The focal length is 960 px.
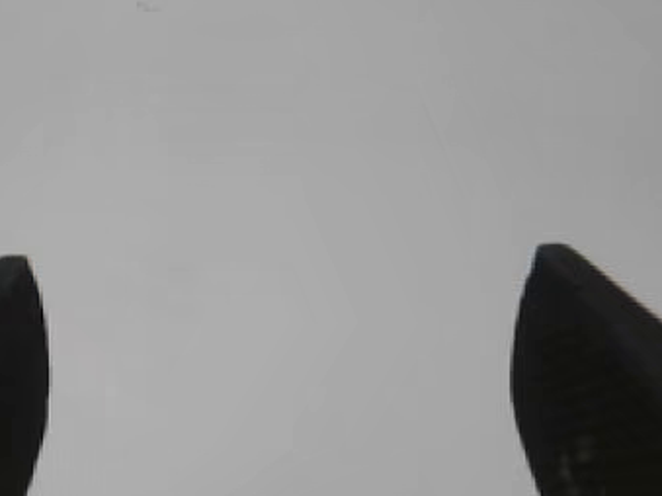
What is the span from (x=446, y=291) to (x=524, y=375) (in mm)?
252

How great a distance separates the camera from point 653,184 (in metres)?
0.408

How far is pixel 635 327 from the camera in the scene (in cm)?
10.2

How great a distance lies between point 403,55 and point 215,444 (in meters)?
0.201

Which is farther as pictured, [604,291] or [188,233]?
[188,233]

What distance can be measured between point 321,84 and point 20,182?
0.137 metres

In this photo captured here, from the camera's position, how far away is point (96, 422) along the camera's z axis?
33.9 cm

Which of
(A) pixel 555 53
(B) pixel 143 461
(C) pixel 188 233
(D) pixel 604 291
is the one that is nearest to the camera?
(D) pixel 604 291

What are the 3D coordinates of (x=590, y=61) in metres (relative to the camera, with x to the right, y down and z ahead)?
(0.121, -0.087, 0.446)

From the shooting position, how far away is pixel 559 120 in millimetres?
425

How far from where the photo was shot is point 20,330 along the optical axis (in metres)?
0.107

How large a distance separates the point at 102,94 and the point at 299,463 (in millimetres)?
187

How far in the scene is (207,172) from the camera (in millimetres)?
399

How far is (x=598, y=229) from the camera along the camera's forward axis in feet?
1.292

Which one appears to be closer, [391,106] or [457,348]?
[457,348]

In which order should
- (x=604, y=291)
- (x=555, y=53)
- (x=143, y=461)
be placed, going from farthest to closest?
(x=555, y=53), (x=143, y=461), (x=604, y=291)

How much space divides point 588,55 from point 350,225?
0.496 feet

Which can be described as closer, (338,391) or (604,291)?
(604,291)

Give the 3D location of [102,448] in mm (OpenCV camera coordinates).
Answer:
(-78, 67, 334)

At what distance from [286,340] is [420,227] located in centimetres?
7.4

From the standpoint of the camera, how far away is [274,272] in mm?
375

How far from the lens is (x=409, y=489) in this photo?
33.3 centimetres

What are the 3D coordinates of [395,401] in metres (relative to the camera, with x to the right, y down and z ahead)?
(0.023, 0.054, 0.349)
